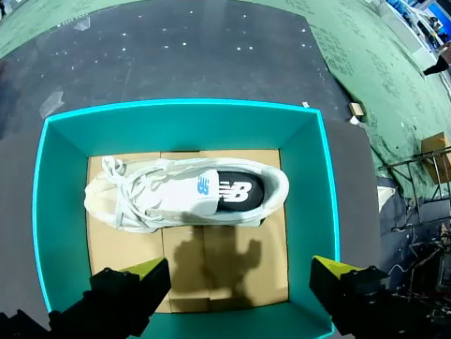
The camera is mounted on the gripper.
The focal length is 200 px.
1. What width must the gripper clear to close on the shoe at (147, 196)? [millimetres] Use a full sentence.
The estimated width of the shoe at (147, 196) is 75 mm.
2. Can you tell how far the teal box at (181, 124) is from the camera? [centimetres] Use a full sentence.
In this image, the depth of the teal box at (181, 124) is roughly 23.7 cm.
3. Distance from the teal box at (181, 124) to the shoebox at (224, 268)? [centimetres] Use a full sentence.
Between the shoebox at (224, 268) and the teal box at (181, 124), the distance is 22.8 cm.
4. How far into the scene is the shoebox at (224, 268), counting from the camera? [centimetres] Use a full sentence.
From where the picture was taken, the shoebox at (224, 268) is about 30.5 cm away.
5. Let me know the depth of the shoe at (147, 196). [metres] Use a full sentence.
In this image, the depth of the shoe at (147, 196) is roughly 0.212 m.
